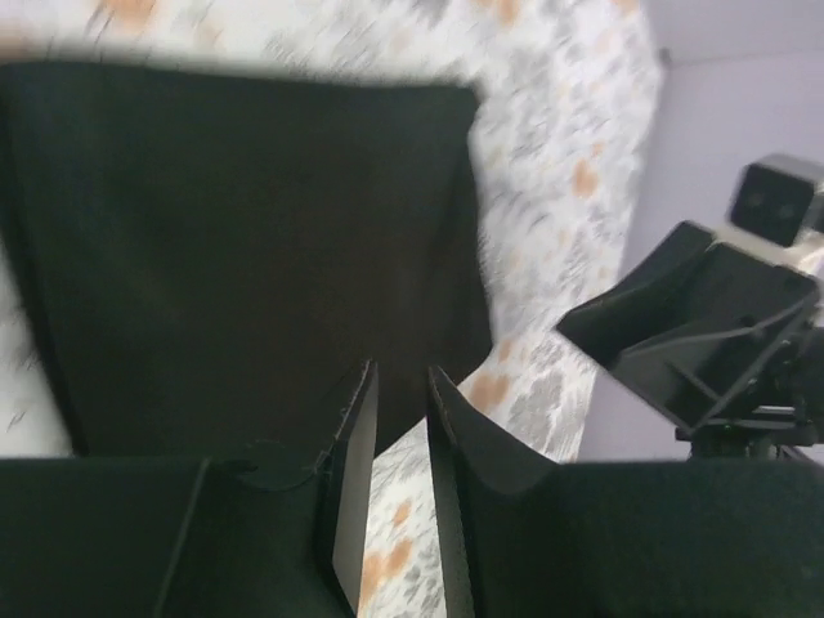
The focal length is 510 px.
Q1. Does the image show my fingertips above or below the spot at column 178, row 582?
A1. Above

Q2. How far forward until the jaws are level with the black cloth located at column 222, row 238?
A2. Around 0.074 meters

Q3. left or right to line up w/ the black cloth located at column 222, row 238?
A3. Left

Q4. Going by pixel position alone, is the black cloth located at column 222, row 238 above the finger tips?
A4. Yes

